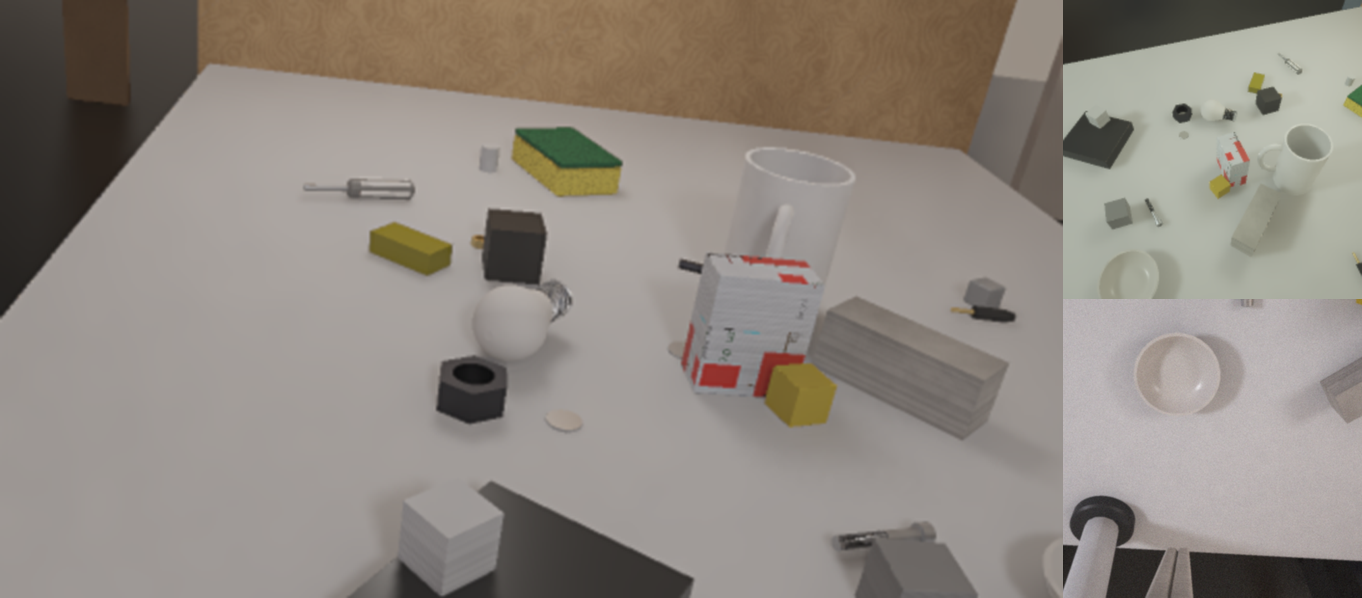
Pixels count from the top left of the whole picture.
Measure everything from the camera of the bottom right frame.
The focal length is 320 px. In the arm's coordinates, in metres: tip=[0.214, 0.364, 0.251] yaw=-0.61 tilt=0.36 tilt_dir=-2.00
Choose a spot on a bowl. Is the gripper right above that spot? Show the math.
Bowl: at (1177, 374)
Going straight down, the gripper lands at: (1176, 368)
Error right in the picture ~ 0.002 m
Error up in the picture ~ -0.007 m
Picture right, in the arm's axes = (cos(yaw), sin(yaw)) = (cos(-0.61), sin(-0.61)) = (0.820, -0.573)
Picture up, in the arm's axes = (-sin(yaw), cos(yaw)) = (0.573, 0.820)
Move = error right * picture right + error up * picture up = 0.002 * (0.820, -0.573) + (-0.007) * (0.573, 0.820) = (-0.002, -0.007) m
New position = tip + move = (0.214, 0.364) + (-0.002, -0.007) = (0.212, 0.357) m
Length of the move = sqrt((-0.002)**2 + (-0.007)**2) = 0.007 m
Lined up (within 0.02 m)? 0.007 < 0.02, so yes
